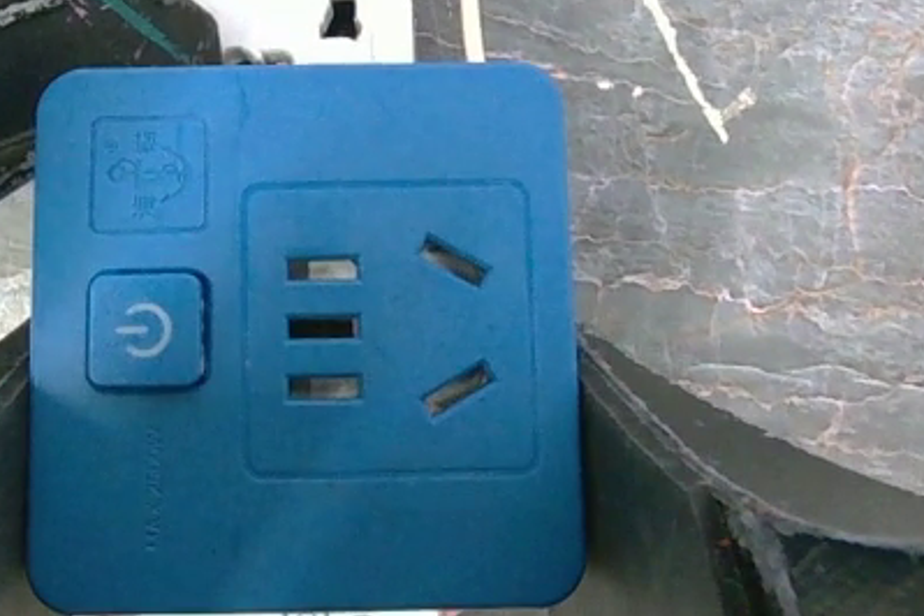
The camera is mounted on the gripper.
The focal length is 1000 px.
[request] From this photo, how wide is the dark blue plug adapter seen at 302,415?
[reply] 5.8 cm wide.
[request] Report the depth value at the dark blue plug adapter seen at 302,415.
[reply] It's roughly 10.6 cm from the lens.
